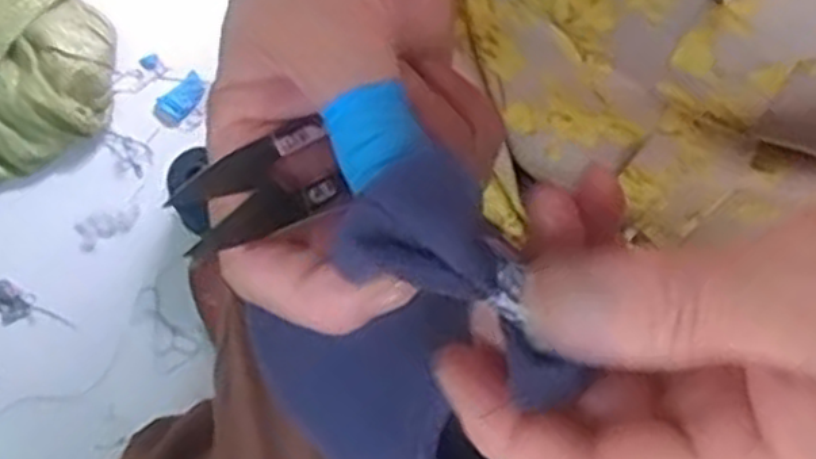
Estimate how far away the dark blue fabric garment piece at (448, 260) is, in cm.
21.0
